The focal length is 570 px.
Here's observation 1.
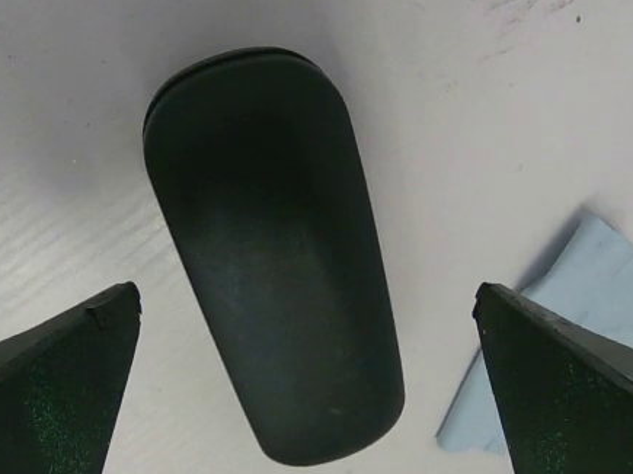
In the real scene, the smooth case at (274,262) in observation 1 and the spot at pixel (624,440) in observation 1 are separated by 11.0 cm, point to point.
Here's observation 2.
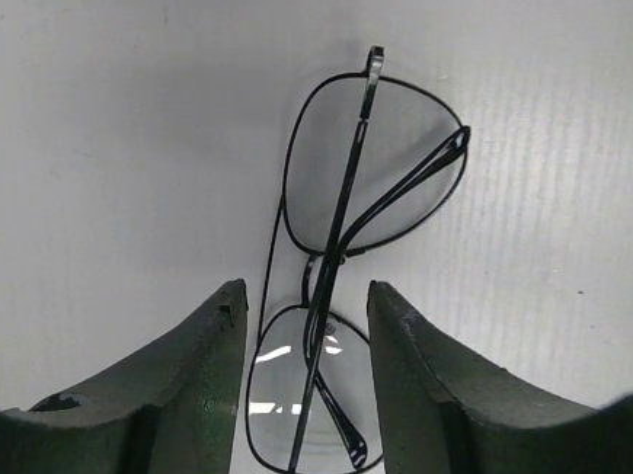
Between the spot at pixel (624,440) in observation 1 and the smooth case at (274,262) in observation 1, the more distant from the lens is the smooth case at (274,262) in observation 1.
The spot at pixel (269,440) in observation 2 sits 20.3 cm from the camera.
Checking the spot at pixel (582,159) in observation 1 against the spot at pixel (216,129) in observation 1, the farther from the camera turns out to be the spot at pixel (582,159) in observation 1.
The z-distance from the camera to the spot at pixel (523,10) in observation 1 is 20.2 cm.
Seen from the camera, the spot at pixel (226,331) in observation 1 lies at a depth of 18.1 cm.
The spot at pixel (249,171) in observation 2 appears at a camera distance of 17.8 cm.
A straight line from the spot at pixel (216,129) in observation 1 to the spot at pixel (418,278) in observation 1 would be 11.9 cm long.
